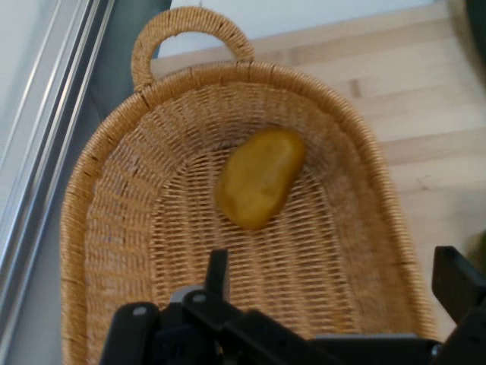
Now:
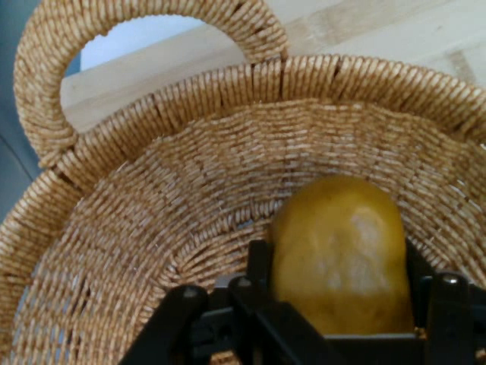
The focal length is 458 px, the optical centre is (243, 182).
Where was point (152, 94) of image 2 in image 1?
[190, 67]
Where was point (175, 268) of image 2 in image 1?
[185, 163]
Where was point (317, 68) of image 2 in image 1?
[264, 67]
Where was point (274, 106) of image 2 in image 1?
[247, 85]
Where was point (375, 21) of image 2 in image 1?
[319, 58]
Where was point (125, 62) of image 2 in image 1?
[184, 58]
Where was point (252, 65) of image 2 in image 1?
[237, 61]
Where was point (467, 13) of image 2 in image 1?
[367, 61]
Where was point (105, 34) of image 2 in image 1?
[175, 36]
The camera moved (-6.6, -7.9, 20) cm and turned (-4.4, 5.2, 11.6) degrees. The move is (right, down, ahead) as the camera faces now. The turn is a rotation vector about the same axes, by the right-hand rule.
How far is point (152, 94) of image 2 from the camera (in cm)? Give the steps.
Same point in image 1: (190, 67)
Lens distortion: small
With the camera's turn undone = (190, 67) rotated by (4.4, -5.2, -11.6) degrees = (119, 45)
Parallax in y = 45 - 94 = -49 px
Pixels from centre = 45 - 182 = -137 px
Depth = (focal length * move down - pixels from centre * move ahead) / parallax = (458 * (-7.9) - (-137) * 20) / (-49) = (-3618.2 - (-2740)) / (-49) = -878.2 / (-49) = 17.9 cm
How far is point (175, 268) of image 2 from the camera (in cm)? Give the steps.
Same point in image 1: (185, 163)
Lens distortion: small
With the camera's turn undone = (185, 163) rotated by (4.4, -5.2, -11.6) degrees = (136, 144)
Parallax in y = 144 - 268 = -124 px
Pixels from centre = 144 - 182 = -38 px
Depth = (focal length * move down - pixels from centre * move ahead) / parallax = (458 * (-7.9) - (-38) * 20) / (-124) = (-3618.2 - (-760)) / (-124) = -2858.2 / (-124) = 23.0 cm
